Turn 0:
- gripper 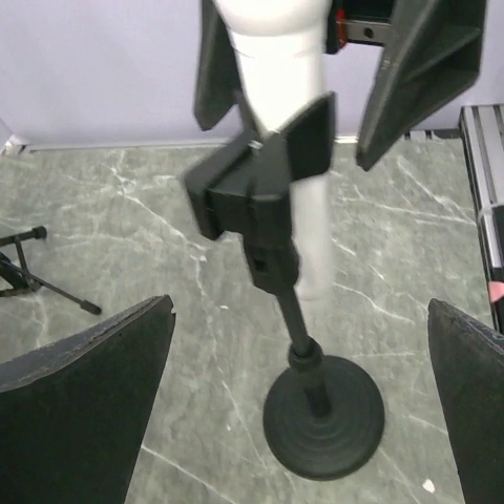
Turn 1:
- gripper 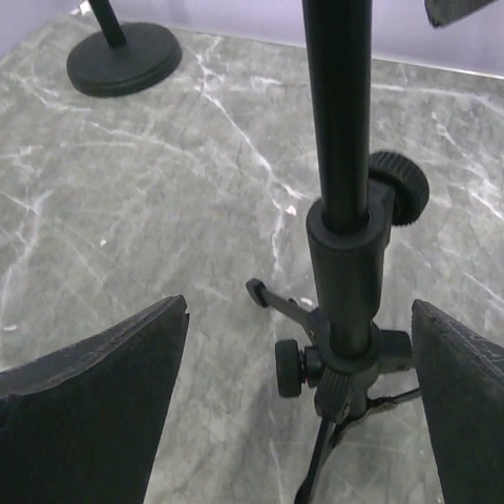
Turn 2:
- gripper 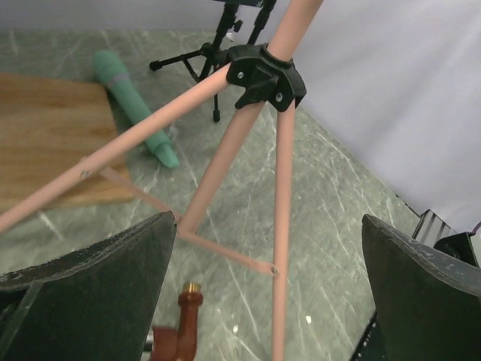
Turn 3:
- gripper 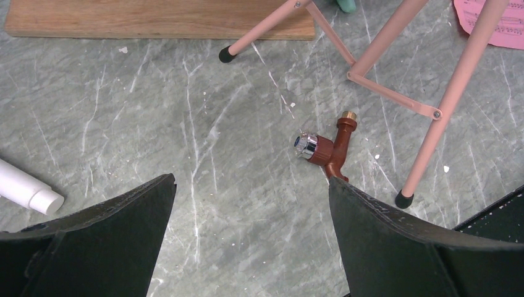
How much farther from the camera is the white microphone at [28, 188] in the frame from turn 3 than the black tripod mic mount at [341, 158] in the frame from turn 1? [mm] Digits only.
217
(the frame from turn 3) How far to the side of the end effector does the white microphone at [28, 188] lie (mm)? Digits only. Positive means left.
262
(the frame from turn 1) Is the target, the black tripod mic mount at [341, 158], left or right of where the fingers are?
right
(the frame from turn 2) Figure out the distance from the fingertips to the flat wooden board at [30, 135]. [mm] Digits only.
396
